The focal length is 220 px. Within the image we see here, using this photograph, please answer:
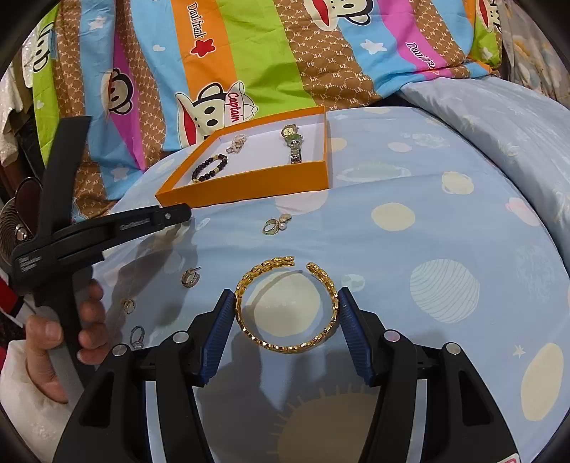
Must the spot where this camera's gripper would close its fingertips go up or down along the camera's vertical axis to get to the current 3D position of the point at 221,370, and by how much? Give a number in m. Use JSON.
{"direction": "down", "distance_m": 0.043}

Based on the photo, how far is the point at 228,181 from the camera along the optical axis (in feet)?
0.682

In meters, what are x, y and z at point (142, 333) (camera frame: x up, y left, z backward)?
(-0.080, 0.123, -0.146)

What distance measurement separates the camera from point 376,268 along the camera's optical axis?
0.133 m

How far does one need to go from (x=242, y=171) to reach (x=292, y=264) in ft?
0.585

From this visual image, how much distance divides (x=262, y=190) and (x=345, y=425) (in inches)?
7.87

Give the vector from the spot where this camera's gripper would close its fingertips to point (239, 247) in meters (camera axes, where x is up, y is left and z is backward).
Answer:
(0.030, 0.040, -0.051)

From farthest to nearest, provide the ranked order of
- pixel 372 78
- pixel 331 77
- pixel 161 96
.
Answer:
pixel 161 96
pixel 331 77
pixel 372 78

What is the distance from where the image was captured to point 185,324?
143 millimetres

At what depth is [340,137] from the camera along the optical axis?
272mm

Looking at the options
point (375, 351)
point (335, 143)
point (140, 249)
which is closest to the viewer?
point (375, 351)

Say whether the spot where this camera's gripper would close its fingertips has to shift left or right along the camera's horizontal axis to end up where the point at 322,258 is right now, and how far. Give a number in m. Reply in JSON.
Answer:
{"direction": "right", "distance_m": 0.024}

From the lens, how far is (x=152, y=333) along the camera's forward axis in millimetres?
144

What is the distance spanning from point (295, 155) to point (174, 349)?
0.778 feet

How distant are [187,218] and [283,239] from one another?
0.106 metres

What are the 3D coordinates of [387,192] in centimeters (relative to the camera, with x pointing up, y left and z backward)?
(4.2, -8.9, -17.7)

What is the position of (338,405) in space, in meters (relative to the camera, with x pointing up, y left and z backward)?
(-0.083, -0.026, -0.085)

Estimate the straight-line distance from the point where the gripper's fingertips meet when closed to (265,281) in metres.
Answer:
0.028

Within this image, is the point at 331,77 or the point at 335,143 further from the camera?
the point at 331,77

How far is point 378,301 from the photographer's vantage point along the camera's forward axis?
0.118 metres

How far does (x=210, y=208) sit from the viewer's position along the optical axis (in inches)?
9.18

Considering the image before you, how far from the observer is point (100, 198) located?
1.622 ft

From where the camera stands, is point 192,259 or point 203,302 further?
point 192,259

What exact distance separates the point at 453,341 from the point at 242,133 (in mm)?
413

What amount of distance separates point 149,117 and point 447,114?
746 millimetres

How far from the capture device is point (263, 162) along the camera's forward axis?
277mm
